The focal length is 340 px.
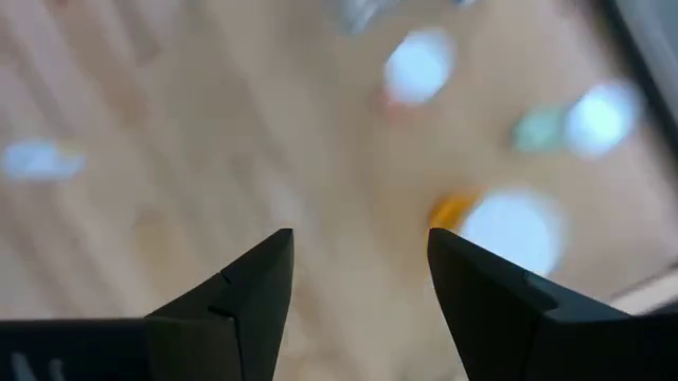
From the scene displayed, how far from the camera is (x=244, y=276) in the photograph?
73mm

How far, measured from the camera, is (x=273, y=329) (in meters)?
0.083

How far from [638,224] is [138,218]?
435 mm

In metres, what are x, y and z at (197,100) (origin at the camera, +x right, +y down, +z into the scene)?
(-0.148, -0.094, 0.367)

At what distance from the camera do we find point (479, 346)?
3.08 inches

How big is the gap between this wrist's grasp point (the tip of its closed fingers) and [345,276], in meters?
0.266

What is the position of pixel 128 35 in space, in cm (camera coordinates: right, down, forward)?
(-22.2, -16.4, 36.7)

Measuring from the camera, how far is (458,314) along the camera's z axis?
8.7cm

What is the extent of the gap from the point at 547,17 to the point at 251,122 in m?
0.271

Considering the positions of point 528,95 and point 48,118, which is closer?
point 528,95

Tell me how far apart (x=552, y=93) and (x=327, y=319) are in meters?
0.289

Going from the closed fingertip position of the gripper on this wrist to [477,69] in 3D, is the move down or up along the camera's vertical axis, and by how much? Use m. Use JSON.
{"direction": "up", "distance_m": 0.095}

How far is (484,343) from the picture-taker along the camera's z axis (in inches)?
2.98

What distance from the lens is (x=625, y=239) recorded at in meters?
0.222

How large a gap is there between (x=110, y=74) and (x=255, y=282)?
39.9cm

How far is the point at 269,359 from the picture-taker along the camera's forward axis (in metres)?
0.080

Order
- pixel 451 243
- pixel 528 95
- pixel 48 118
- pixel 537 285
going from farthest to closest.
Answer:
pixel 48 118 > pixel 528 95 > pixel 451 243 > pixel 537 285

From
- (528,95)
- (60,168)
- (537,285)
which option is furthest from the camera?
(60,168)

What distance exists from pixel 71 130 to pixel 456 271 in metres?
0.431

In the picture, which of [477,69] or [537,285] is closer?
[537,285]

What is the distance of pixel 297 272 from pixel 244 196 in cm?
9.8

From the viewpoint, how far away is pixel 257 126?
14.41 inches

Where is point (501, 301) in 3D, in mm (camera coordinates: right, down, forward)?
(33, 22, 69)

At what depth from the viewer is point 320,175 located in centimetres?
35.4

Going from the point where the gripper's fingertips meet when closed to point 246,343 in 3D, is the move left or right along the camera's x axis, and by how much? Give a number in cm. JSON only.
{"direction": "left", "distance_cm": 2.7}

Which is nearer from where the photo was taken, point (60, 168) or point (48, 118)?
point (60, 168)

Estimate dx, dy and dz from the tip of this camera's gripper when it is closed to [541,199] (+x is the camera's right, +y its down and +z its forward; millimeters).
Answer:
(122, -12, 113)
